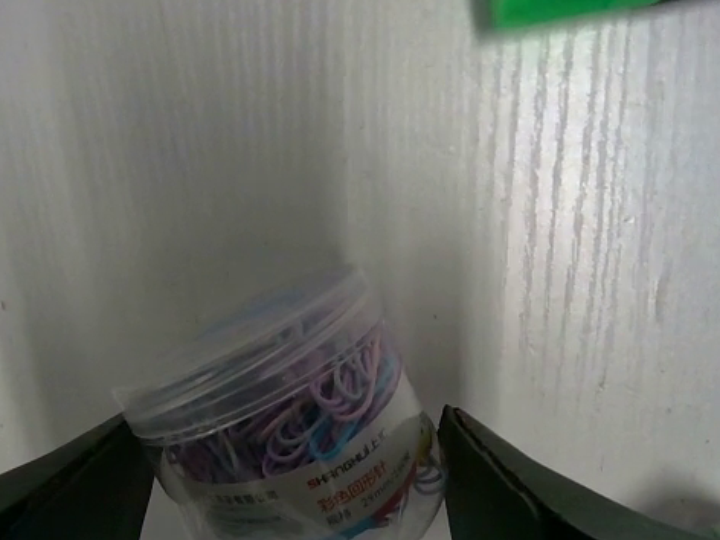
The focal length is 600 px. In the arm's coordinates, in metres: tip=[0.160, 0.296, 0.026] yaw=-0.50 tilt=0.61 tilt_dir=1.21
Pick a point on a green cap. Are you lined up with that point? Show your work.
Green cap: pixel (522, 2)
Spot straight below the gripper: (298, 420)
Gap right in the image ≈ 0.047 m
Gap up in the image ≈ 0.092 m
Image right, in the arm's axes = (cos(yaw), sin(yaw)) = (cos(-0.50), sin(-0.50)) = (0.878, -0.479)
Image up, in the arm's axes = (-sin(yaw), cos(yaw)) = (0.479, 0.878)
Move = gap right · image right + gap up · image up = 0.047 · (0.878, -0.479) + 0.092 · (0.479, 0.878) = (0.085, 0.058) m
Target = tip + move = (0.160, 0.296) + (0.085, 0.058) = (0.245, 0.354) m
Length of the move = √(0.085² + 0.058²) = 0.103 m
Lined up (within 0.02 m)? 0.103 ≥ 0.02, so no
